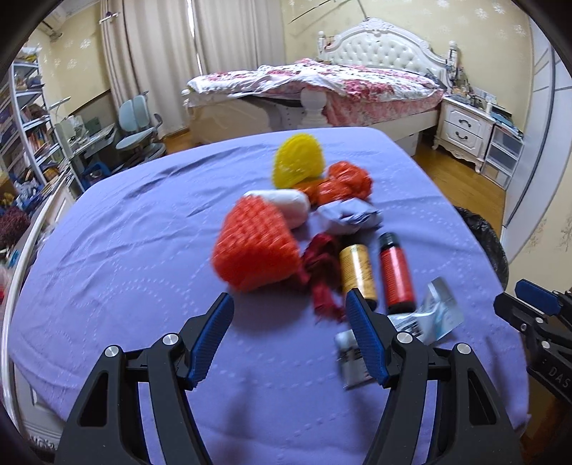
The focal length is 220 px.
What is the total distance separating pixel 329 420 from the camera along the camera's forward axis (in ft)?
0.334

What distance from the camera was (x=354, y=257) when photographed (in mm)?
162

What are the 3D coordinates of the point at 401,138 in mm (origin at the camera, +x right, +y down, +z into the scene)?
(778, -692, 1236)

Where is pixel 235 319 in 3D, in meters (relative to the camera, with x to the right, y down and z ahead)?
(-0.040, 0.061, 0.159)

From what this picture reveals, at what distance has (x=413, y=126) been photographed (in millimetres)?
1221

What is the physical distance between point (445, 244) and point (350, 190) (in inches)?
4.45

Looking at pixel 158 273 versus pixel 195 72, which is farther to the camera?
pixel 195 72

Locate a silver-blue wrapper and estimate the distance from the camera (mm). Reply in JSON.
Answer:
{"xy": [425, 318], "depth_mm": 114}

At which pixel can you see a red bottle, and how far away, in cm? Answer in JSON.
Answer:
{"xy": [395, 274], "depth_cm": 14.8}

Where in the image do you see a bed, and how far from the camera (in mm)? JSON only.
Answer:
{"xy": [340, 89], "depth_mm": 628}

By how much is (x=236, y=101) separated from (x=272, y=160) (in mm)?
965

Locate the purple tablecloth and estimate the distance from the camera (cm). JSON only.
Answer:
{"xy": [143, 250], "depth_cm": 21.7}

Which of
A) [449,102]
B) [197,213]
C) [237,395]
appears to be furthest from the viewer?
[449,102]

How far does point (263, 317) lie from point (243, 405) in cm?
6.9

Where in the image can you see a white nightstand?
(465, 129)

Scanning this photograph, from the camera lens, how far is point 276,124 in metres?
0.903

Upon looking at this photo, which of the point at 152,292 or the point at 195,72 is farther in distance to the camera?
the point at 195,72

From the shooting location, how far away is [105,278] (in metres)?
0.192

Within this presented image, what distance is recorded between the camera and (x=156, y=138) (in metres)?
2.161

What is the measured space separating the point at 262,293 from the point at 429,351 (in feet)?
0.431

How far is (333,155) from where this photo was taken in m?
0.315

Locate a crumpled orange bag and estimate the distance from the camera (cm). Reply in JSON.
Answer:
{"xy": [343, 184], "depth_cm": 20.3}

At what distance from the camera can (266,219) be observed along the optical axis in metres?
0.150
